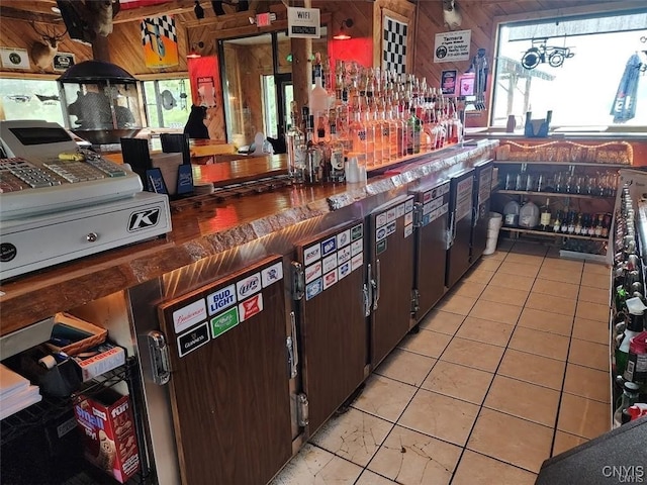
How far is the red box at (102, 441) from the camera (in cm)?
124.5
